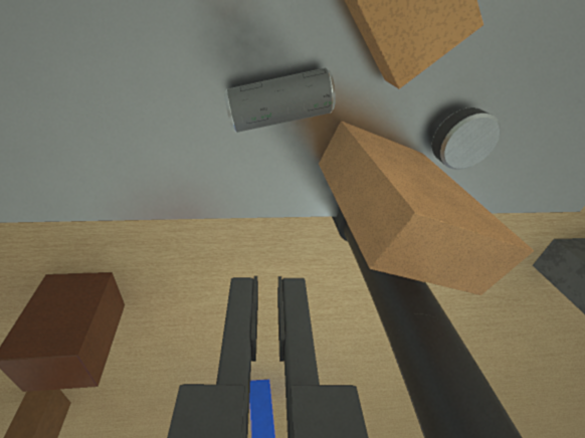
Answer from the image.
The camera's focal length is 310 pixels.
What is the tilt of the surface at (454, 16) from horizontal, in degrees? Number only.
0
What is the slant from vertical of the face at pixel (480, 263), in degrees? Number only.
90
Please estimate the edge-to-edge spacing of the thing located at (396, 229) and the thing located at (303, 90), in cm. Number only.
3.4
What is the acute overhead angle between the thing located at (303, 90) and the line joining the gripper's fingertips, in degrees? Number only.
10
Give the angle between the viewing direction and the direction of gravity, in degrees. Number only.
37
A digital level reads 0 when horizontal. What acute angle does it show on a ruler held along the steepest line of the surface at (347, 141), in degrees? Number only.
90
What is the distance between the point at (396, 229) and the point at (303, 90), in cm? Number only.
20.5
